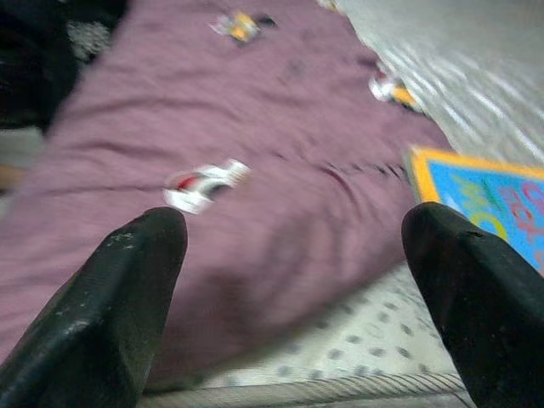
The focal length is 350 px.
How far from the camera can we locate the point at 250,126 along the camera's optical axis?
367 mm

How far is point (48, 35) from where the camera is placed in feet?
2.925

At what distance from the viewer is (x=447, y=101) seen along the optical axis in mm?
536

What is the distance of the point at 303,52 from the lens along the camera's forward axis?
566mm

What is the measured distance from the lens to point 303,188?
222mm

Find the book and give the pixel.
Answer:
[492,204]

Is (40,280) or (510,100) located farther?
(510,100)

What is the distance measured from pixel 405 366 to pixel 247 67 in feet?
1.407

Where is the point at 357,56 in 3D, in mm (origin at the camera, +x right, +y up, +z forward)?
(136, 243, 563)

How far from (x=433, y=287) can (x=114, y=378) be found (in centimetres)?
7.3

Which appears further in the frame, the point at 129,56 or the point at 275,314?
the point at 129,56

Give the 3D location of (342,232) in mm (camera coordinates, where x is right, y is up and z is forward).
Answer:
(42, -17, 212)

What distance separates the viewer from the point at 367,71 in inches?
20.57

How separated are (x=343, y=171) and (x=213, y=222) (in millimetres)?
117

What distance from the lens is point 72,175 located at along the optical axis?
296mm

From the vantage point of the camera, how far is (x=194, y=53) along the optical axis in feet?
1.737

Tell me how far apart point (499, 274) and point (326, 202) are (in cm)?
15.6

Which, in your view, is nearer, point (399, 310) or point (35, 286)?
point (35, 286)
